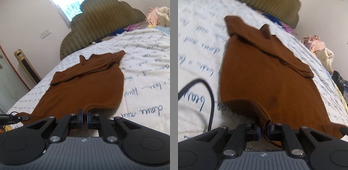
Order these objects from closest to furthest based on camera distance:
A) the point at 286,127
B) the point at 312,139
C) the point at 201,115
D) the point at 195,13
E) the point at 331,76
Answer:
the point at 312,139
the point at 286,127
the point at 201,115
the point at 195,13
the point at 331,76

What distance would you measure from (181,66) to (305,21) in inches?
106.35

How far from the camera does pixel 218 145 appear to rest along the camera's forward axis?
67 millimetres

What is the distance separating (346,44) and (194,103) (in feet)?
8.569

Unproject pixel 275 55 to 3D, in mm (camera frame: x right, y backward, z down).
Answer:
(43, -390, -103)

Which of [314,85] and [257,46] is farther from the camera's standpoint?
[314,85]

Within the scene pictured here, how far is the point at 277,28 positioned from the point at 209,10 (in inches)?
21.12

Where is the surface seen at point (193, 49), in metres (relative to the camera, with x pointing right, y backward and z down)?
(-0.138, -0.192, -0.073)

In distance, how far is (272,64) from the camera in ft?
1.152

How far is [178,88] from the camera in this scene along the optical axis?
0.429 ft

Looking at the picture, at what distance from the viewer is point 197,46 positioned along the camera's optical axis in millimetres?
205

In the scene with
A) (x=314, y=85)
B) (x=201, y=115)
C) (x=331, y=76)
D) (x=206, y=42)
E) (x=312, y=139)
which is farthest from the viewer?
(x=331, y=76)

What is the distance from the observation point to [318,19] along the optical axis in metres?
2.020

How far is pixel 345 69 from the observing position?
1.931 meters

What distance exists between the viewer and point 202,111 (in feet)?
0.452

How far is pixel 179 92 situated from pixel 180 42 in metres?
0.121

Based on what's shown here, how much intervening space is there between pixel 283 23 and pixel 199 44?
2.165 m

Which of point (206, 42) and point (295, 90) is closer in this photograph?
point (206, 42)

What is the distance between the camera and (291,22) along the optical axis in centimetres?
208.1

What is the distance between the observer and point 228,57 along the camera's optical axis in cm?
23.7

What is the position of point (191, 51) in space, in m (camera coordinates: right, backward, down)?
(-0.136, -0.187, -0.066)

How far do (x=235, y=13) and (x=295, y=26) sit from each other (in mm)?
2253

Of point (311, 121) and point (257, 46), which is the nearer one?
point (311, 121)
